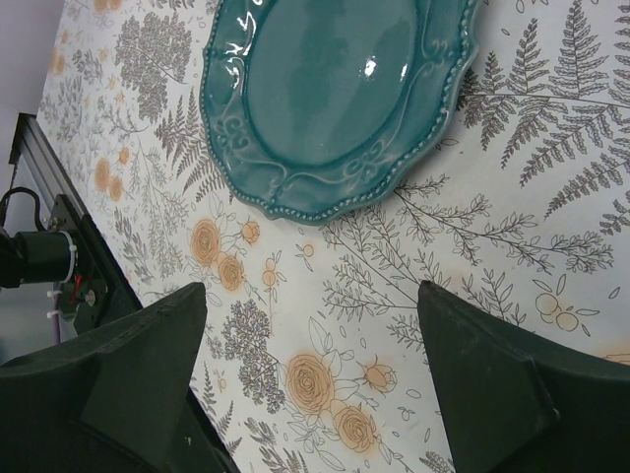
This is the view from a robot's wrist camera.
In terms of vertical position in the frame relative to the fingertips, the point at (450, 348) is further down.
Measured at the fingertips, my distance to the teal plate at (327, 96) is 14.3 centimetres.
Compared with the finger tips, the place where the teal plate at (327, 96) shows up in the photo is higher.
